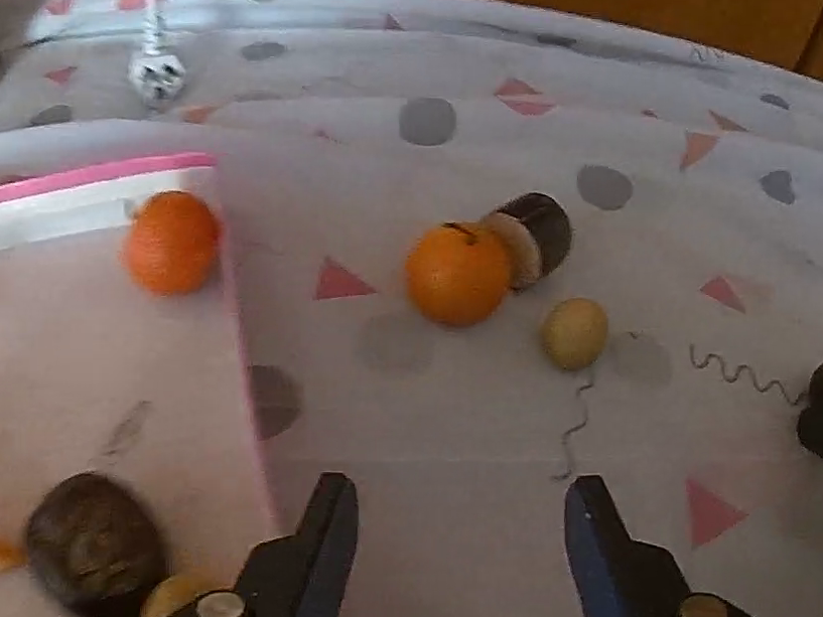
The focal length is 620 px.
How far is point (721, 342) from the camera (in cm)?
26.9
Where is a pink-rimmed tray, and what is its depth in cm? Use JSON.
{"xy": [40, 367], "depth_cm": 19.0}
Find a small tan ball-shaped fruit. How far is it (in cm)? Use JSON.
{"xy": [577, 326], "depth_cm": 23.2}
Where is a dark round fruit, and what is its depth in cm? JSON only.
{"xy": [97, 554], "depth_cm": 13.4}
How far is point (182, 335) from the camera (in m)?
0.210
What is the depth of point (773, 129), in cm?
40.7
